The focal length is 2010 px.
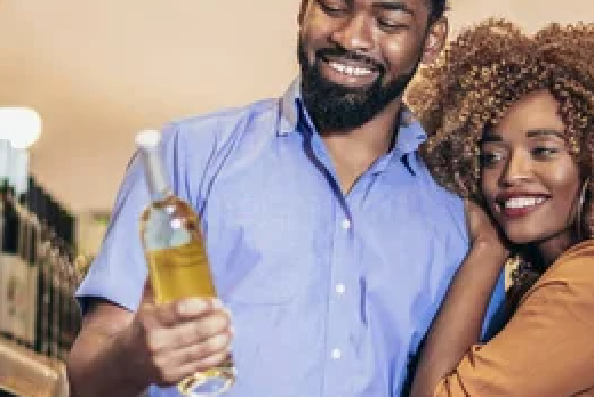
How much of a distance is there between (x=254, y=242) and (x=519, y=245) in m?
0.46

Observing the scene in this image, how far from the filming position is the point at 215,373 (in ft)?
8.52

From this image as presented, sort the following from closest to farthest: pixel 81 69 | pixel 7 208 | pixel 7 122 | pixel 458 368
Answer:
pixel 458 368 < pixel 7 208 < pixel 7 122 < pixel 81 69

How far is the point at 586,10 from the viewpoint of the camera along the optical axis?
11956mm

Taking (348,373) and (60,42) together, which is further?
(60,42)

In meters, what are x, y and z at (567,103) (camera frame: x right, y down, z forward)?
(0.43, -0.15, 3.22)

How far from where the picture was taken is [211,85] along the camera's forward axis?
13.7 meters

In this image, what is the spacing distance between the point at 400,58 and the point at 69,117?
11.8 metres

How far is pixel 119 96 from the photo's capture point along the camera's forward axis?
1403 cm

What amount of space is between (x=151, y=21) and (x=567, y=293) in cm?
945

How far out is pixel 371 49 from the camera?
3.04m

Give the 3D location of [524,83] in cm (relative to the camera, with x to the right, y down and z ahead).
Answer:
(37, -19, 327)

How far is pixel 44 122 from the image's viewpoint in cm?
1489

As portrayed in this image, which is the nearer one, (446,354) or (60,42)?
(446,354)

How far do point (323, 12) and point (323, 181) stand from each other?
263 millimetres

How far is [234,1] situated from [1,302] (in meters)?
7.93

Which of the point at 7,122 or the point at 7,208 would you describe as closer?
the point at 7,208

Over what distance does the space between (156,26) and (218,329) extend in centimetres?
998

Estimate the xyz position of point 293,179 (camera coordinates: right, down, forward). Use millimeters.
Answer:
(-5, -30, 3108)

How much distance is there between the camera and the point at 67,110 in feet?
47.5

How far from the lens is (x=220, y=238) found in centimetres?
307

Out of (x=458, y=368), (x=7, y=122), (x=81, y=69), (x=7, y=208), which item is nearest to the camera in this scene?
(x=458, y=368)

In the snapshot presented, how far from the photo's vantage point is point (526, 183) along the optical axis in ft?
10.4
